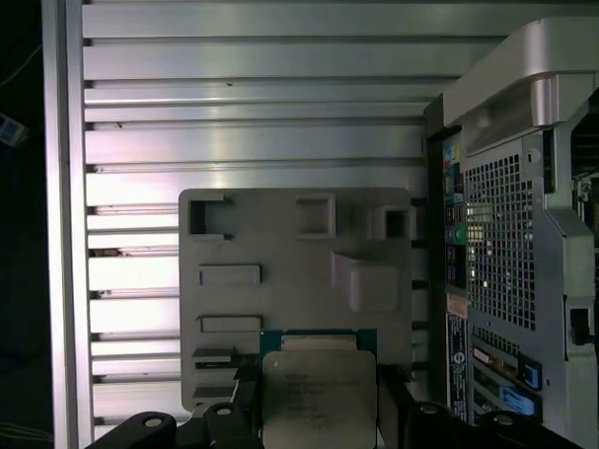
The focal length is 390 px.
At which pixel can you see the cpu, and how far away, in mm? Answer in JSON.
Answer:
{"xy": [319, 401], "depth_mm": 140}

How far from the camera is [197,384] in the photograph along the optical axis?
0.358m

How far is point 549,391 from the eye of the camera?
22.2 cm

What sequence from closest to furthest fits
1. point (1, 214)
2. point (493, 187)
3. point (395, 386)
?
1. point (395, 386)
2. point (493, 187)
3. point (1, 214)

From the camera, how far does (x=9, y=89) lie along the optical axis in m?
1.155

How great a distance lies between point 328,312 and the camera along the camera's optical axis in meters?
0.366

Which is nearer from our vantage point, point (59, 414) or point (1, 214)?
point (59, 414)

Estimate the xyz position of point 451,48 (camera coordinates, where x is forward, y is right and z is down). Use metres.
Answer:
(0.380, 0.148, -0.171)

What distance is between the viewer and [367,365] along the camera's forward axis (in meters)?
0.142

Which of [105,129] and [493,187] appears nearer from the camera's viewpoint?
[493,187]

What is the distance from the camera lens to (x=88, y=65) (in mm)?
365

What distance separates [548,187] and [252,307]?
0.827ft

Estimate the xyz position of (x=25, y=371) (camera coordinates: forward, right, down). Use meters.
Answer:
(1.146, -0.825, 0.442)

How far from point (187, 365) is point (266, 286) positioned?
104 mm

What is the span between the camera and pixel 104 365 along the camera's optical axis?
0.363 m

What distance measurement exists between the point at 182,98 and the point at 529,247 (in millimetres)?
314

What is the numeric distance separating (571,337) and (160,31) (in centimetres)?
40.4

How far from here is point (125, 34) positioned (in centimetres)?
36.7
